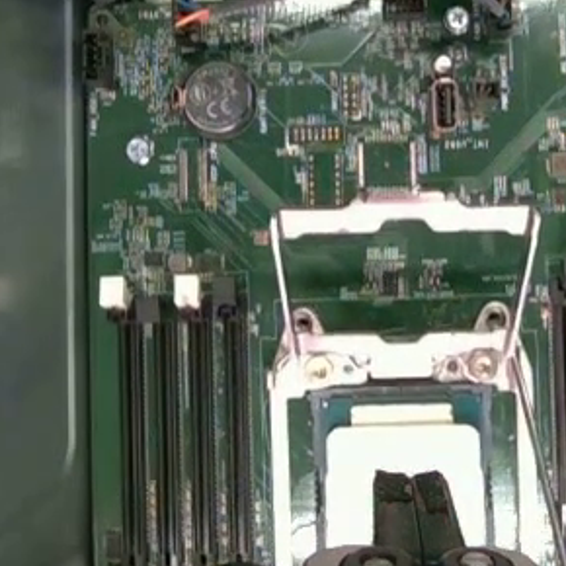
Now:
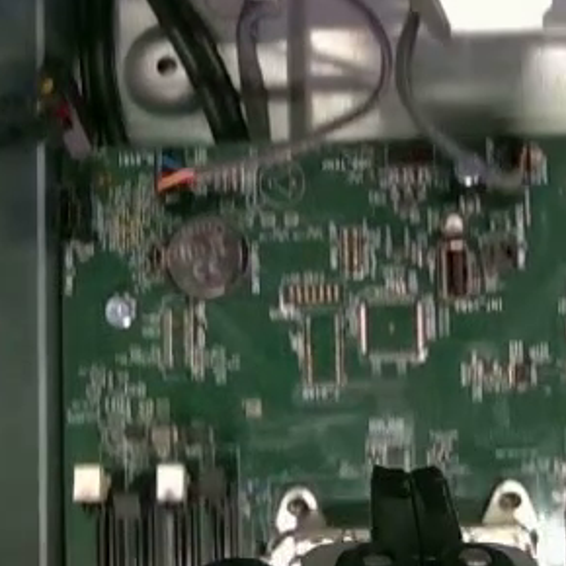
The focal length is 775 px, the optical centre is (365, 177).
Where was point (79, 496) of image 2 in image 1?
[104, 303]
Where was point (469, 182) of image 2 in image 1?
[457, 29]
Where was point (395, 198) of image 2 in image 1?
[390, 47]
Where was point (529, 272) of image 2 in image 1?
[512, 114]
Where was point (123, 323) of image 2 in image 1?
[143, 161]
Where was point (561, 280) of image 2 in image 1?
[541, 121]
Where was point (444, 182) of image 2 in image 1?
[434, 34]
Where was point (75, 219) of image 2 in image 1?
[99, 62]
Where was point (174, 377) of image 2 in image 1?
[189, 210]
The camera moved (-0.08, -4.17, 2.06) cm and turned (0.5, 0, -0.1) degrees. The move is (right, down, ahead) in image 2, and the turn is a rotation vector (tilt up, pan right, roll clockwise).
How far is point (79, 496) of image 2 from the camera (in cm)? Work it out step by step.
In image 1: (104, 303)
Lens distortion: small
Corrected for the turn = (104, 303) rotated by (-0.5, 0, 0.1) degrees = (103, 309)
Shift in y = 309 - 496 = -187 px
Pixels from centre = 309 - 177 = 132 px
Depth = (focal length · move down - pixels from centre · move ahead) / shift = (775 · (-4.17) - 132 · 2.06) / (-187) = (-3231.75 - 271.92) / (-187) = -3503.67 / (-187) = 18.7 cm
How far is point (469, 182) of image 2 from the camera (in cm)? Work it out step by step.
In image 1: (457, 29)
Lens distortion: small
Corrected for the turn = (457, 29) rotated by (-0.5, 0, 0.1) degrees = (457, 36)
Shift in y = 36 - 182 = -146 px
Pixels from centre = 36 - 177 = -141 px
Depth = (focal length · move down - pixels from centre · move ahead) / shift = (775 · (-4.17) - (-141) · 2.06) / (-146) = (-3231.75 - (-290.46)) / (-146) = -2941.29 / (-146) = 20.1 cm
